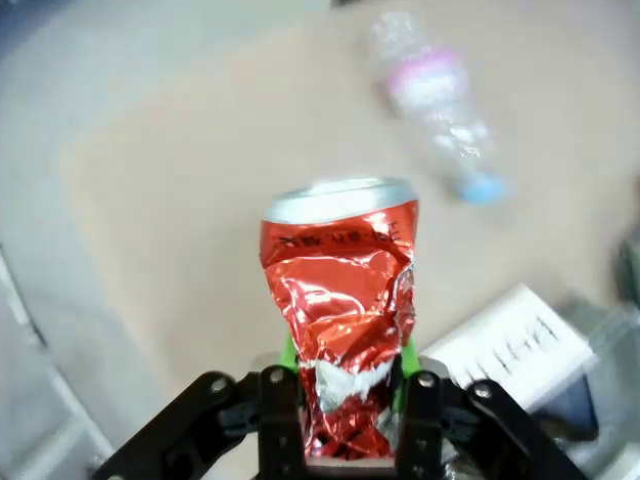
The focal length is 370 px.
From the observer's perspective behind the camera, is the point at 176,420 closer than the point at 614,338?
Yes

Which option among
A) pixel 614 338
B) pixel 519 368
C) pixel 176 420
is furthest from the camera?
pixel 614 338

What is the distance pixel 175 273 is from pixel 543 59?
42.1 centimetres

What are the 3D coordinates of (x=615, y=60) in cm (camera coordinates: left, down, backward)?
(-36.9, -22.6, -31.6)

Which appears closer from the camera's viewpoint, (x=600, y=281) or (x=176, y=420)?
(x=176, y=420)

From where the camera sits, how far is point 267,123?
0.296 metres

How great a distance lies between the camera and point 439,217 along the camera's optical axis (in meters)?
0.314

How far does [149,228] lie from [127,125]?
0.095m

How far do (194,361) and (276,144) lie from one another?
203 mm

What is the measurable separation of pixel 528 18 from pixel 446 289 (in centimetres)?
30.3

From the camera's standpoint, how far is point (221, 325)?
308 mm

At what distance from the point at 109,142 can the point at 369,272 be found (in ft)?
0.944

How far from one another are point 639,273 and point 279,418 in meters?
0.425

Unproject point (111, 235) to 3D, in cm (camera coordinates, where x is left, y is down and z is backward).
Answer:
(18.5, -0.4, -29.4)

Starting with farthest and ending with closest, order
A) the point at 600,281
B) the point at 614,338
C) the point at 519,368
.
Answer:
the point at 600,281 > the point at 614,338 > the point at 519,368

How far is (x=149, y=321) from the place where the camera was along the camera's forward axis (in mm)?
303

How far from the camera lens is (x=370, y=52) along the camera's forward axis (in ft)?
0.971

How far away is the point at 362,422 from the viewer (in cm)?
11.3

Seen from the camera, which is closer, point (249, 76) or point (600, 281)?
point (249, 76)

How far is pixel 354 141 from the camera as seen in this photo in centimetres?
30.3

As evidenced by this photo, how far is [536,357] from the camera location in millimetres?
261

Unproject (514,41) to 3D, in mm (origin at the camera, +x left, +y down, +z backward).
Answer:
(-199, -204, -305)

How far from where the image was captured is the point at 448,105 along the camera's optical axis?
0.257 metres
